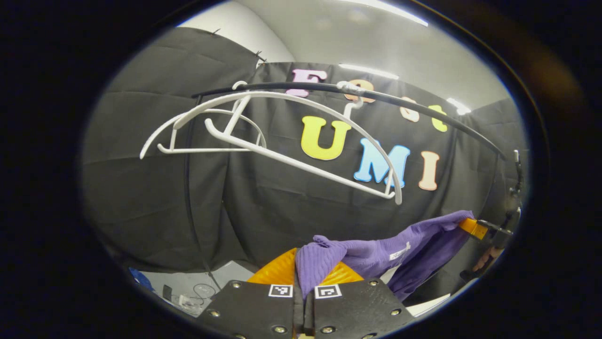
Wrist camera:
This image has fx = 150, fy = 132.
The purple shirt located at (376, 252) vs the point at (276, 240), which is nearer the lens? Return JSON. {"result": "purple shirt located at (376, 252)"}
Does the point at (246, 163) fall at a range of less than 41 cm from the camera? Return JSON. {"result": false}
Estimate depth: the point at (294, 228). (in centimetres) Roughly is fine. Return JSON. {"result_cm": 89}
